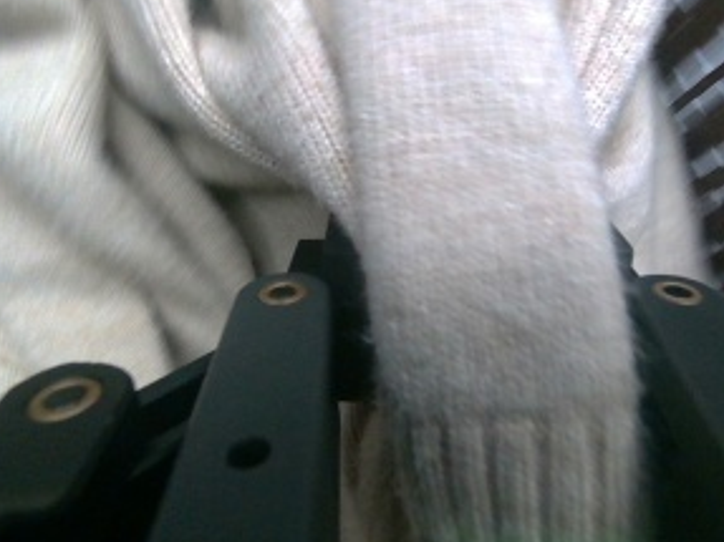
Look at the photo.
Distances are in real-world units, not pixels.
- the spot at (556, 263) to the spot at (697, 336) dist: 0.021 m
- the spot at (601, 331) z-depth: 0.071 m
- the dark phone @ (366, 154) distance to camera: not in frame
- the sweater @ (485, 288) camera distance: 0.074 m
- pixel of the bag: no bag in view
